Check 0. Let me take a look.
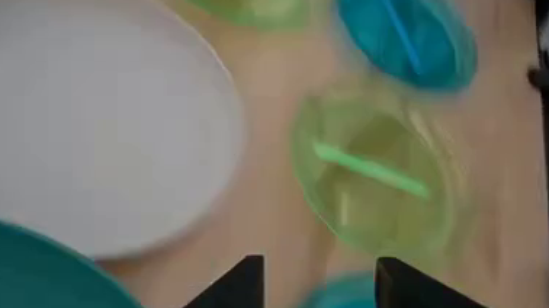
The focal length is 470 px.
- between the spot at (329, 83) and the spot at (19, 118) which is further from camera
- The spot at (329, 83).
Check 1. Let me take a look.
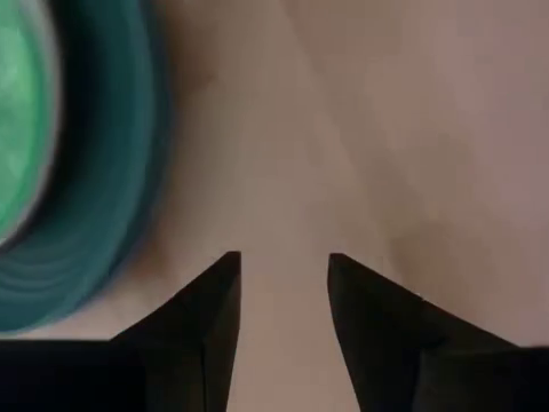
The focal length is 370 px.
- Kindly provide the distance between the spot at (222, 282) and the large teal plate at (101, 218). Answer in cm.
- 12.4 centimeters.
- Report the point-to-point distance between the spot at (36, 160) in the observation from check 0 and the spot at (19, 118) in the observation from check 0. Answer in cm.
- 2.8 centimeters.
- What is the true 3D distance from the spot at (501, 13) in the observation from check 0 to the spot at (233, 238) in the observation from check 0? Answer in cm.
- 48.1 centimeters.
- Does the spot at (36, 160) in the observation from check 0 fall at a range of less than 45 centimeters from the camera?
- Yes.
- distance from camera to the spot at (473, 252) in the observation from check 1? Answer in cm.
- 14.9 centimeters.
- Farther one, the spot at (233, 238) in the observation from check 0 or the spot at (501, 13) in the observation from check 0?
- The spot at (501, 13) in the observation from check 0.
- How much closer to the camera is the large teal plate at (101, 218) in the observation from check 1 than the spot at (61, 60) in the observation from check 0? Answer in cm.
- 11.3 centimeters.
